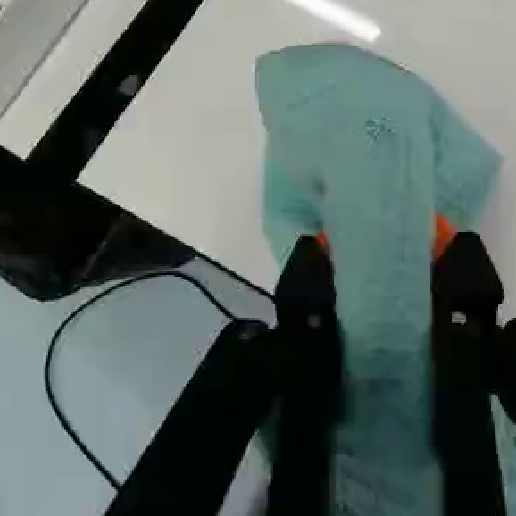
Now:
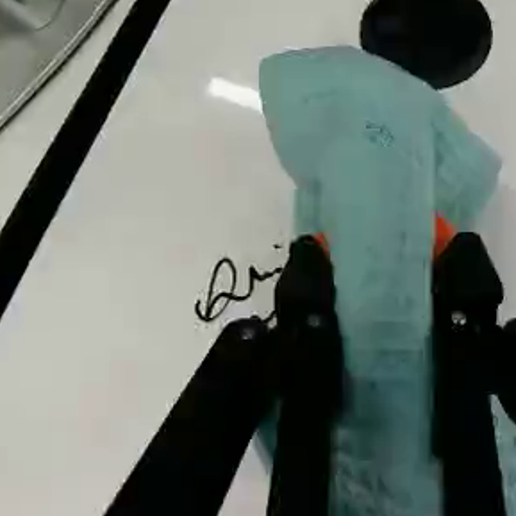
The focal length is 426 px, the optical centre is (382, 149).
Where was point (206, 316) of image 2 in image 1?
out of view
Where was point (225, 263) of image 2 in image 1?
out of view
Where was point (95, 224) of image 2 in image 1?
out of view
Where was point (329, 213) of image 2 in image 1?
moved
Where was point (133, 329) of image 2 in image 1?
out of view
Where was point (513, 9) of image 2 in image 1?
out of view
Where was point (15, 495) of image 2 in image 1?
out of view
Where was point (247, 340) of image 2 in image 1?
on the gripper
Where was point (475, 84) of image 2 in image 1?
out of view
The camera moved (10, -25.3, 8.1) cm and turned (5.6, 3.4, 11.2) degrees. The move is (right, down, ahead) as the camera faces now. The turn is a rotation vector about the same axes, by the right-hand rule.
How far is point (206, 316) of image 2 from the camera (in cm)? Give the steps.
In image 1: out of view, so can't triangulate
Depth by eye ≈ 23.4 cm
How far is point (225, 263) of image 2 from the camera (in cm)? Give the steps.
In image 1: out of view, so can't triangulate
Depth by eye ≈ 24.4 cm
